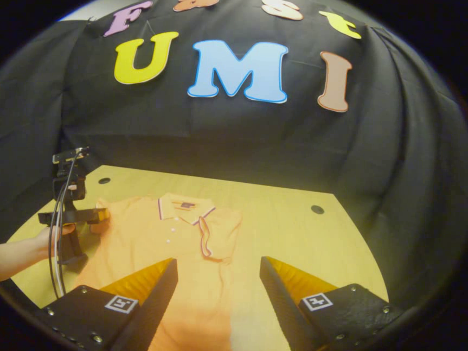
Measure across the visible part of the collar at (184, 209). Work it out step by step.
Real size: about 15.5 cm
Edge pixels: (158, 205), (209, 213)
Size in the image = sqrt((209 - 158)^2 + (213 - 205)^2) = 52 px
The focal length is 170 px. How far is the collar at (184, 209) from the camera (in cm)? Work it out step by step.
Distance = focal length * real size / size in the image = 170 * 15.5 / 52 = 50.7 cm
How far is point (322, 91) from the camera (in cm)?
46.9
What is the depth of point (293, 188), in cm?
69.0
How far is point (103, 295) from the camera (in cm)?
6.2
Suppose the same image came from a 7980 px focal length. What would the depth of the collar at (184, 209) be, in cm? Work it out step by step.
Distance = focal length * real size / size in the image = 7980 * 15.5 / 52 = 2378.7 cm
